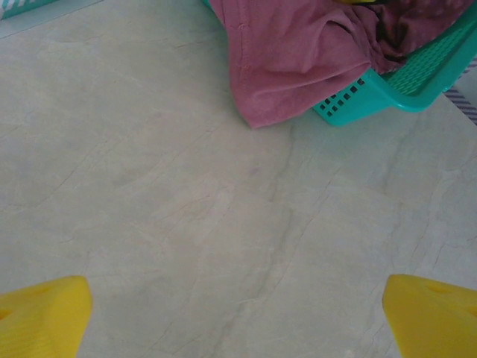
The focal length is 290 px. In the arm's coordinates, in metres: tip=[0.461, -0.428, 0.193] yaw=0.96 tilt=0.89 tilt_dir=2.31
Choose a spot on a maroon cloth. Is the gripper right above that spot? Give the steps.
Maroon cloth: pixel (297, 51)
Going straight down, the gripper lands at: (183, 300)
Error right in the image ≈ 0.070 m
Error up in the image ≈ 0.183 m
Image right, in the arm's axes = (cos(yaw), sin(yaw)) = (cos(0.96), sin(0.96)) = (0.574, 0.819)
Image up, in the arm's axes = (-sin(yaw), cos(yaw)) = (-0.819, 0.574)
Move = error right · image right + error up · image up = 0.070 · (0.574, 0.819) + 0.183 · (-0.819, 0.574) = (-0.110, 0.162) m
Goal = tip + move = (0.461, -0.428) + (-0.110, 0.162) = (0.351, -0.266) m
Length of the move = √((-0.110)² + 0.162²) = 0.196 m
Lined up (within 0.02 m)? 0.196 ≥ 0.02, so no
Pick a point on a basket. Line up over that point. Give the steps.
Basket: pixel (365, 93)
Going straight down, the gripper lands at: (183, 300)
Error right in the image ≈ 0.142 m
Error up in the image ≈ 0.167 m
Image right, in the arm's axes = (cos(yaw), sin(yaw)) = (cos(0.96), sin(0.96)) = (0.574, 0.819)
Image up, in the arm's axes = (-sin(yaw), cos(yaw)) = (-0.819, 0.574)
Move = error right · image right + error up · image up = 0.142 · (0.574, 0.819) + 0.167 · (-0.819, 0.574) = (-0.055, 0.212) m
Goal = tip + move = (0.461, -0.428) + (-0.055, 0.212) = (0.406, -0.216) m
Length of the move = √((-0.055)² + 0.212²) = 0.219 m
Lined up already (within 0.02 m)? 0.219 ≥ 0.02, so no
